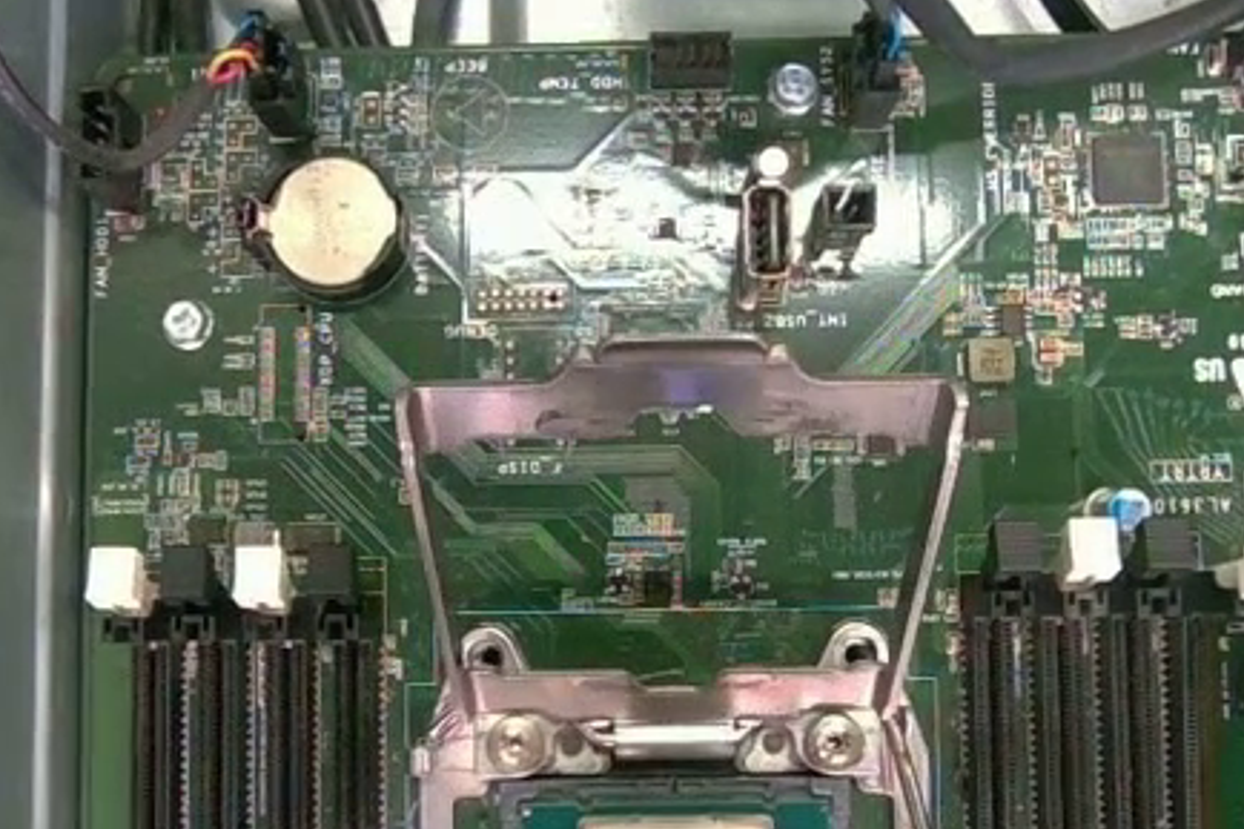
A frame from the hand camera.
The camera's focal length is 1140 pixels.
width of the chip at (x=1125, y=159) in centimetres? Just the number.
1
What distance is the motherboard at (x=1145, y=365) from the camera at in centimetres? Just the number.
17
Depth of the chip at (x=1125, y=159) from the viewer in centimetres? Just the number.
18
